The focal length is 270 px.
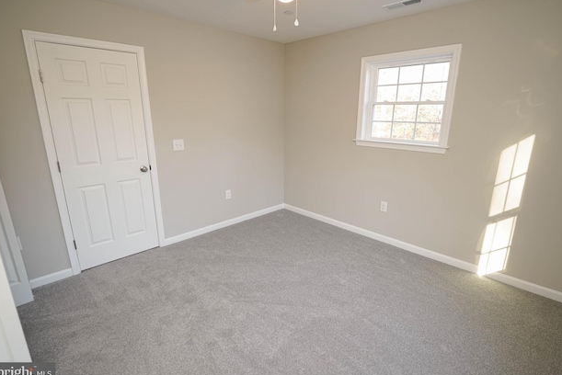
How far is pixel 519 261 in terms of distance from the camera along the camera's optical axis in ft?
7.83

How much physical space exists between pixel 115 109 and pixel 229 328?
2278 millimetres

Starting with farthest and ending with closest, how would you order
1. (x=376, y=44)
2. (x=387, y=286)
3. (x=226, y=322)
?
(x=376, y=44) > (x=387, y=286) > (x=226, y=322)

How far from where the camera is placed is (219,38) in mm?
3208

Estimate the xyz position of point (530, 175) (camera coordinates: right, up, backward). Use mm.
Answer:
(2093, 104, -2217)

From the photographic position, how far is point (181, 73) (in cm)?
300

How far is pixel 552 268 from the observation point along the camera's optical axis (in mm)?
2229

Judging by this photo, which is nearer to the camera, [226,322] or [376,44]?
[226,322]

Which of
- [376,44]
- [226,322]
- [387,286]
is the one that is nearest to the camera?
[226,322]

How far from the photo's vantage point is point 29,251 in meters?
2.41

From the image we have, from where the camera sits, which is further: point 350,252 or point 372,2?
point 350,252

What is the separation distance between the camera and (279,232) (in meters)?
3.62

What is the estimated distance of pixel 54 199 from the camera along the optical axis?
247cm

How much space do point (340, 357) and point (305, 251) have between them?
1.42m

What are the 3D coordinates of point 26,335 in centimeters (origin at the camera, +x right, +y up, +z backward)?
(-179, -105, -193)

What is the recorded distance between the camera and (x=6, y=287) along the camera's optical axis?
1276mm

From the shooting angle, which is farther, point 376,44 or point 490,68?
point 376,44

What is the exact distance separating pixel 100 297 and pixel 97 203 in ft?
2.99

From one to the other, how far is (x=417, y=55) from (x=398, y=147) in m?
0.93

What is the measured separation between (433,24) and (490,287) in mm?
2495

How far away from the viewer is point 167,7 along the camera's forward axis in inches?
100

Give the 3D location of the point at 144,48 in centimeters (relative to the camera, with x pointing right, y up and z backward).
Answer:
(-136, 139, -272)

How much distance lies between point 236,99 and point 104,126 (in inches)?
61.7
